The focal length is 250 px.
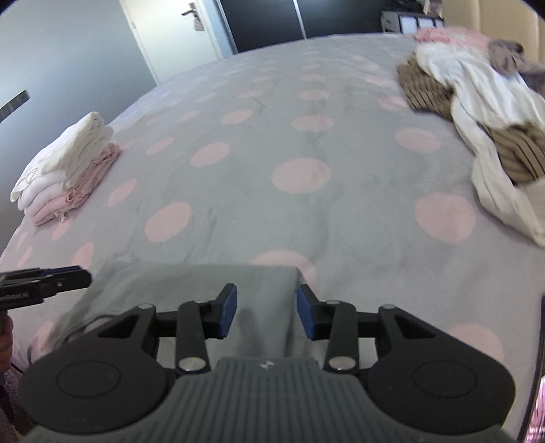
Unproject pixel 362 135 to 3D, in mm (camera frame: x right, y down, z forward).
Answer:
(142, -142, 349)

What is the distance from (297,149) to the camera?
0.363 meters

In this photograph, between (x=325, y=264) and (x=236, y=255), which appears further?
(x=236, y=255)

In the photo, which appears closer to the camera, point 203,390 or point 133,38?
point 203,390

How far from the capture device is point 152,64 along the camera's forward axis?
2.218 m

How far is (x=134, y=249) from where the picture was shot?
30.9 cm

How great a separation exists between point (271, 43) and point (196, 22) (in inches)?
31.02

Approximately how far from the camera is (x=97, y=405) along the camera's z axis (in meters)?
0.037

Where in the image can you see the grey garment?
(203, 286)

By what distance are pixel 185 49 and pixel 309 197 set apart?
2.708 meters

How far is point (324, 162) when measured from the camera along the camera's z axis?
1.066ft

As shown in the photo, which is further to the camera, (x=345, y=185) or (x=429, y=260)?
(x=345, y=185)

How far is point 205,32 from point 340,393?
2780 mm

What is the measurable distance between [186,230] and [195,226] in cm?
1.2

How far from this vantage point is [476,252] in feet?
0.601

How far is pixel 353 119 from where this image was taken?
1.275 feet

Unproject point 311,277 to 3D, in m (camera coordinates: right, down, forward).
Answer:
(0.038, 0.041, 0.221)

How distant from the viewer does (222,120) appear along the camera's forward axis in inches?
20.50
